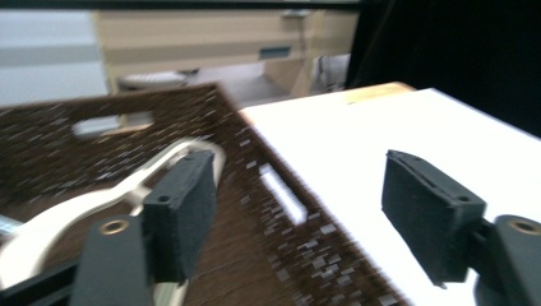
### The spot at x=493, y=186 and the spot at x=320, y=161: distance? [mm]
Around 274 millimeters.

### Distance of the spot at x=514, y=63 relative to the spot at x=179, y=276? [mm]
Somewhere around 1358 millimeters.

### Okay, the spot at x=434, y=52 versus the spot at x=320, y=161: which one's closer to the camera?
Closer: the spot at x=320, y=161

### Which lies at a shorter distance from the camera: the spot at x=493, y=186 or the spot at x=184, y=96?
That would be the spot at x=184, y=96.

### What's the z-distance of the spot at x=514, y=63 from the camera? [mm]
It's about 1005 millimeters away.

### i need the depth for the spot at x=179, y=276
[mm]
71 millimeters.

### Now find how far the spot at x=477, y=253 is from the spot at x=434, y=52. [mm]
Estimated: 1498 millimeters.

